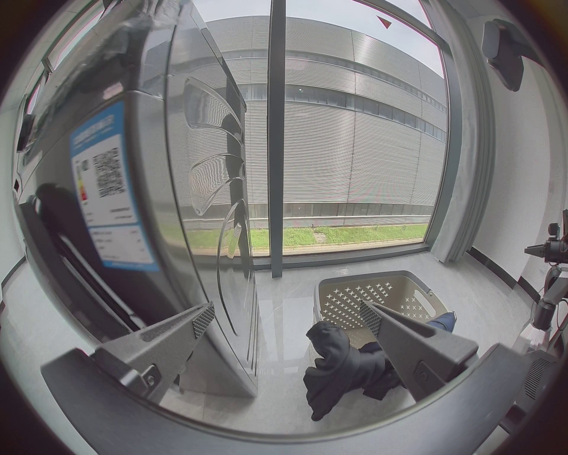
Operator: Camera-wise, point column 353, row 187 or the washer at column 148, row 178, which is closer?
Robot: the washer at column 148, row 178
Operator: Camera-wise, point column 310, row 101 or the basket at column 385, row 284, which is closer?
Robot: the basket at column 385, row 284
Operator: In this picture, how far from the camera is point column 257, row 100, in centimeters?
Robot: 62.0 centimeters
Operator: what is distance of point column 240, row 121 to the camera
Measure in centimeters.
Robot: 31.9 centimeters
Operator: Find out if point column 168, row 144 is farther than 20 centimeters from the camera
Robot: no
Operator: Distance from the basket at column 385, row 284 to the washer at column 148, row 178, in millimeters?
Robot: 634 millimeters
